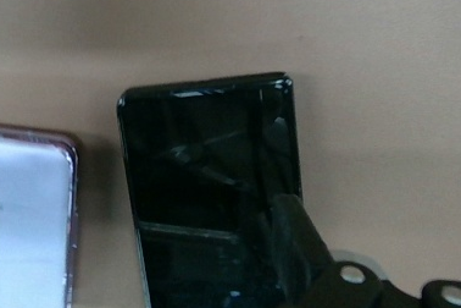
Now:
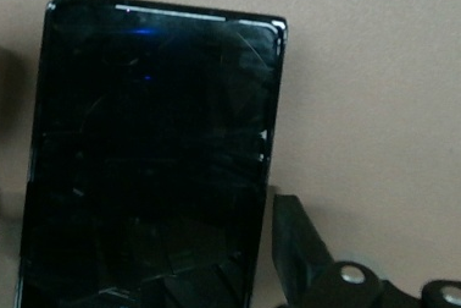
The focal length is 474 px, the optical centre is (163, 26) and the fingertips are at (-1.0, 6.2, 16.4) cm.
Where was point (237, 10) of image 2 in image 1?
[253, 73]
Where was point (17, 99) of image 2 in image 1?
[113, 169]
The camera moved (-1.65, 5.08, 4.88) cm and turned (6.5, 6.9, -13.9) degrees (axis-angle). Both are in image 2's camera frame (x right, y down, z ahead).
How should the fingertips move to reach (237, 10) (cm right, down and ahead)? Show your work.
Same point in image 1: (253, 73)
Lens distortion: small
With the camera's turn undone = (253, 73) rotated by (-6.5, -6.9, 13.9) degrees = (176, 140)
Disparity in y = 140 - 10 = 130 px
Pixels from centre = 140 - 26 = 114 px
Depth = (focal length × move down - pixels from centre × move ahead) / disparity = (474 × 5.08 - 114 × 4.88) / 130 = (2407.92 - 556.32) / 130 = 1851.6 / 130 = 14.2 cm
Right of the camera = (x - centre x) × depth / focal length = (237 - 163) × 14.2 / 474 = 2.2 cm
Down from the camera = (y - centre y) × depth / focal length = (10 - 26) × 14.2 / 474 = -0.5 cm
From the fingertips = (right, down, depth) - fingertips = (2.2, -0.5, 14.2) - (-1.0, 6.2, 16.4) = (3.2, -6.7, -2.2) cm
Between the fingers? no
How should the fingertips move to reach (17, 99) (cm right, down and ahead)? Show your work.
Same point in image 1: (113, 169)
Lens distortion: small
With the camera's turn undone = (113, 169) rotated by (-6.5, -6.9, 13.9) degrees = (9, 209)
Disparity in y = 209 - 99 = 110 px
Pixels from centre = 209 - 26 = 183 px
Depth = (focal length × move down - pixels from centre × move ahead) / disparity = (474 × 5.08 - 183 × 4.88) / 110 = (2407.92 - 893.04) / 110 = 1514.88 / 110 = 13.8 cm
Right of the camera = (x - centre x) × depth / focal length = (17 - 163) × 13.8 / 474 = -4.3 cm
Down from the camera = (y - centre y) × depth / focal length = (99 - 26) × 13.8 / 474 = 2.1 cm
From the fingertips = (right, down, depth) - fingertips = (-4.3, 2.1, 13.8) - (-1.0, 6.2, 16.4) = (-3.3, -4.1, -2.6) cm
Between the fingers? no
